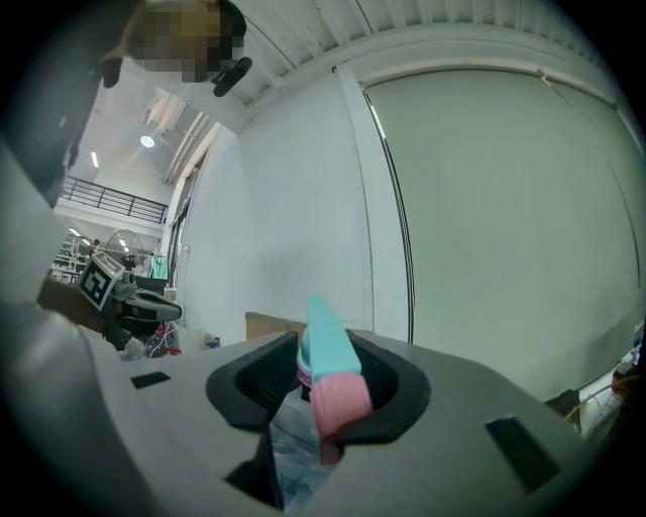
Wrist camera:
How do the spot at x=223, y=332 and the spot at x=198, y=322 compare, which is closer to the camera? spot at x=223, y=332
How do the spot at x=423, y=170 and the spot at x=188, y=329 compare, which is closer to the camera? spot at x=423, y=170
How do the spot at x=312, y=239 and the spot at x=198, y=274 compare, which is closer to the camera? spot at x=312, y=239
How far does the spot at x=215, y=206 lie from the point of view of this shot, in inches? 44.9
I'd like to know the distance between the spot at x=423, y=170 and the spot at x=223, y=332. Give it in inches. 54.8
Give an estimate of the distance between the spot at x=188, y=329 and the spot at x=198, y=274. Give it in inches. 20.7
